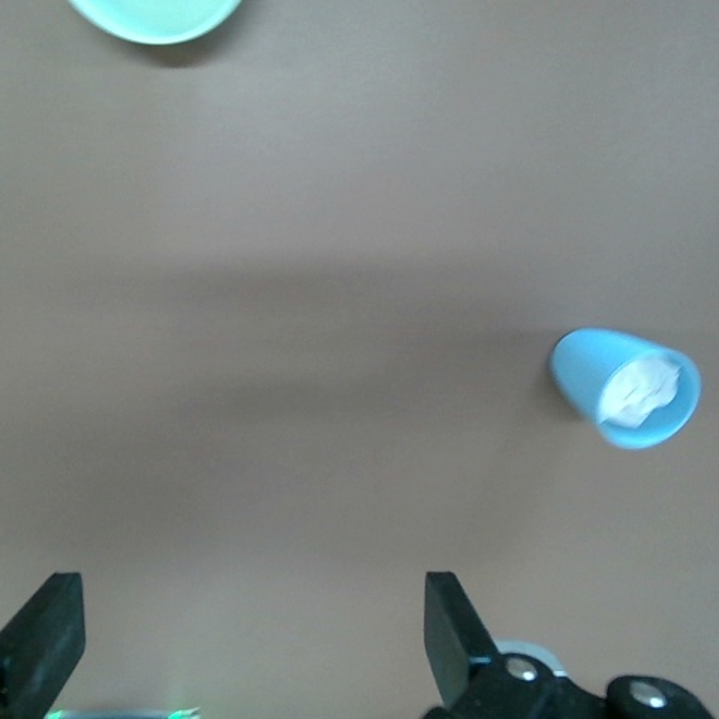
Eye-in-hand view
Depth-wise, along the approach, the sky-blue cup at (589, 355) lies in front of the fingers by 12.2 inches.
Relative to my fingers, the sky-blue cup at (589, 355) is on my right.
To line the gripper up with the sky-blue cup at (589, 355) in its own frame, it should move 9.9 inches to the right and 1.7 inches up.
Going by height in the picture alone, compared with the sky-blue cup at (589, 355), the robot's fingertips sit lower.
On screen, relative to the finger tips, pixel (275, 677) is lower.
